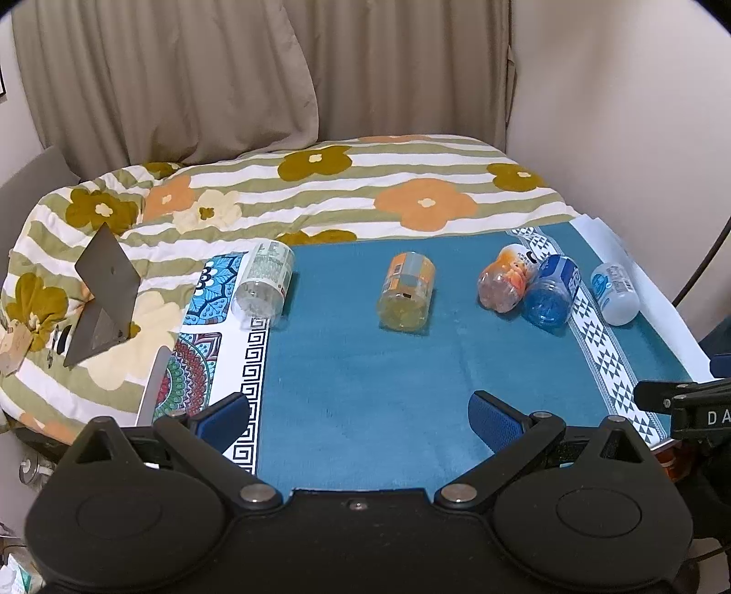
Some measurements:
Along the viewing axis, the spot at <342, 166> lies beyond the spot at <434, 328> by 66.8 cm.
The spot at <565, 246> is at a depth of 49.1 cm.
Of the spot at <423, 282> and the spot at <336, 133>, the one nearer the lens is the spot at <423, 282>.
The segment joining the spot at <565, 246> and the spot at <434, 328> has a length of 30.5 cm.
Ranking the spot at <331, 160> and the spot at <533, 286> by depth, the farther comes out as the spot at <331, 160>.
